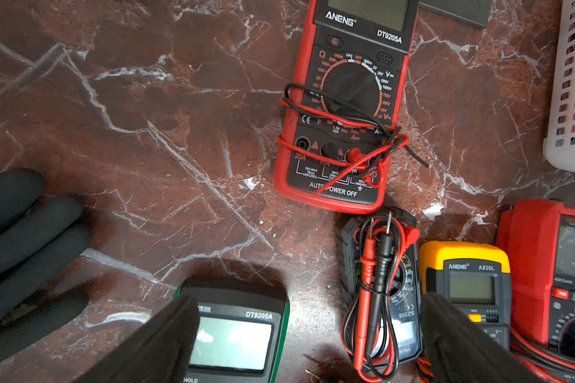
Q: Lateral offset direction of the red-and-black multimeter at pixel (363, 1) relative to the TCP: left or right?
a: left
b: right
A: b
Q: Lateral offset direction of the red-cased multimeter at pixel (564, 246) relative to the TCP: left or right?
a: left
b: right
A: b
Q: Moving forward 3.3 centimeters along where it's aimed, does the hand stay short of the red-cased multimeter at pixel (564, 246)?
a: No
b: Yes
A: b
